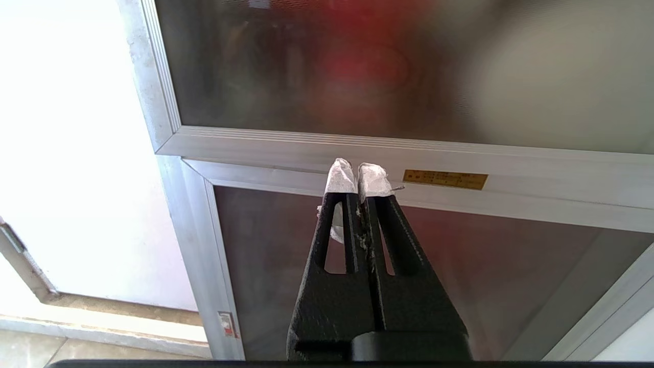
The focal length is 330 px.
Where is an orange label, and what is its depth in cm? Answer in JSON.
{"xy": [444, 179], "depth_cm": 36.3}
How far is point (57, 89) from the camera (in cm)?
60.0
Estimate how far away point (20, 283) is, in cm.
97.6
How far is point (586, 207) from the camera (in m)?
0.366
